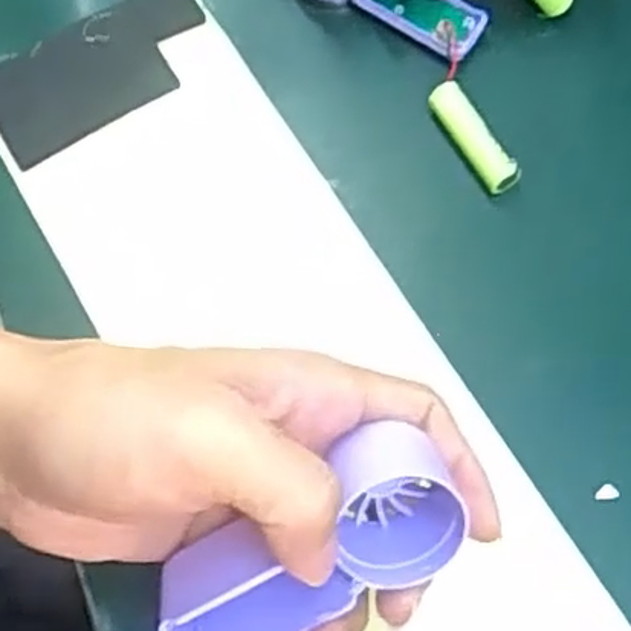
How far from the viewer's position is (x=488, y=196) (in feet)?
1.303

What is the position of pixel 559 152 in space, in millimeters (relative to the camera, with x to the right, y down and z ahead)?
(102, -68, 403)

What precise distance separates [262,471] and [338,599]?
0.220 ft

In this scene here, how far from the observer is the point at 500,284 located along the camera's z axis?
15.22 inches

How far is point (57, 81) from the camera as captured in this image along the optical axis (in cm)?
42.3

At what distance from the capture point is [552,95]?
1.362 ft

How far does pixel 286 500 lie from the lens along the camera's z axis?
23.9 cm

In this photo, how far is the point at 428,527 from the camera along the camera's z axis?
0.309 m

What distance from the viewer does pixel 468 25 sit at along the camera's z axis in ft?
1.369

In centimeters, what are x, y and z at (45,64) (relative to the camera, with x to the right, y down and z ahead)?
(-11.8, -10.9, 42.5)

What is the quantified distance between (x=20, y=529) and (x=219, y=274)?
0.139 meters

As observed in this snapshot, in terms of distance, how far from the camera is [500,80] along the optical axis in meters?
0.423

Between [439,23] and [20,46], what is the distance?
18.5 cm

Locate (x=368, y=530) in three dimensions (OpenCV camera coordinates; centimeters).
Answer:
(1.7, 6.8, 30.8)

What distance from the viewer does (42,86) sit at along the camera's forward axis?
422 mm
